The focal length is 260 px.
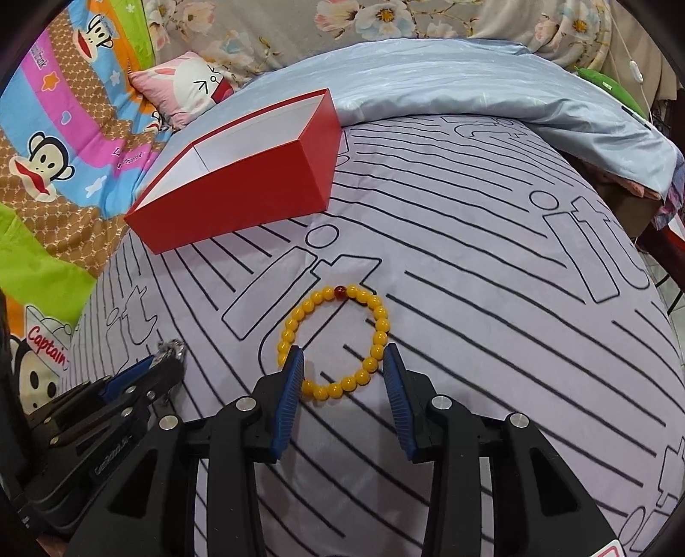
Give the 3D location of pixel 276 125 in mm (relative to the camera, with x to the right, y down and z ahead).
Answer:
(-91, -219, 301)

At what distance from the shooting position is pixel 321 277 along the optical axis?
0.552 feet

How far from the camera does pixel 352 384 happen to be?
12.2 cm

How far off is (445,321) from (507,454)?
0.263ft

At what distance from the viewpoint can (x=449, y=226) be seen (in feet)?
0.539

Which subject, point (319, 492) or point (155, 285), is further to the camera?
point (155, 285)

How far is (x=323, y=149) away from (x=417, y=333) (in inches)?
6.94

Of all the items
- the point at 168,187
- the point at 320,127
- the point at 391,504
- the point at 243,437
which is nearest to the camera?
the point at 243,437

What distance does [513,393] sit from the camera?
0.097 metres

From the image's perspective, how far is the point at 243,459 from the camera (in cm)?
5.5

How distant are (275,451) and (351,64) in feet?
2.708

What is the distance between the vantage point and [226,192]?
191 millimetres

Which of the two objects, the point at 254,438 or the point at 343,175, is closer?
the point at 254,438

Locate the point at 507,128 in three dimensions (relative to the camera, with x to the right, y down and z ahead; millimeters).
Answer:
(201, -196, 236)

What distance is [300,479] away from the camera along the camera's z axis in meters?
0.103

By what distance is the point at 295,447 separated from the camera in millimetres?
113

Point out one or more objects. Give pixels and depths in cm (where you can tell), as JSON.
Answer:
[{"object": "red box", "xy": [240, 193], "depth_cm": 19.3}, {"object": "cartoon monkey blanket", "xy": [52, 142]}, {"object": "yellow bead bracelet", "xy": [336, 341]}, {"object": "pink rabbit pillow", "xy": [189, 84]}, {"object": "pale blue quilt", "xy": [450, 82], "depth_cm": 29.1}]

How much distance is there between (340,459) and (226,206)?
206 millimetres
